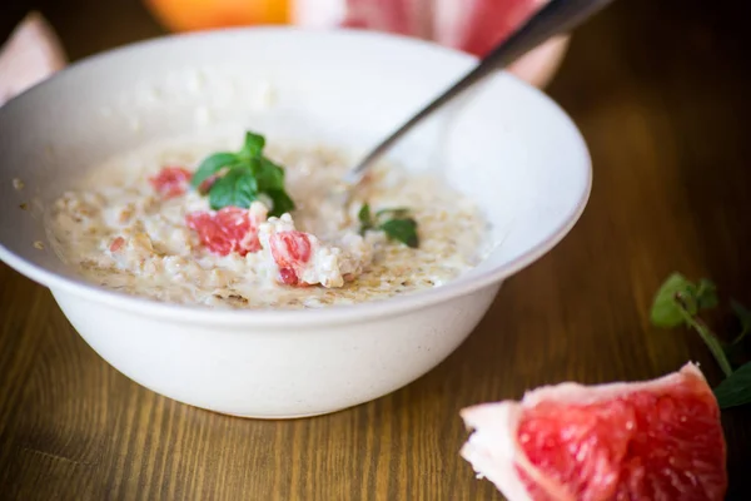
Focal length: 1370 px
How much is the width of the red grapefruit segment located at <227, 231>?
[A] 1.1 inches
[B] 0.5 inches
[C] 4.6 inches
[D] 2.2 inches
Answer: B
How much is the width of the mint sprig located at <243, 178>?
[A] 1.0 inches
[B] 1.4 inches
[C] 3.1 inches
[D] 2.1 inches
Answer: A
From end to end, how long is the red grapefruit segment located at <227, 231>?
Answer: 0.8 inches.
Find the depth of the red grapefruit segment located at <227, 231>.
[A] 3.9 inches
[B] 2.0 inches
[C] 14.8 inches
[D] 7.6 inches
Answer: C
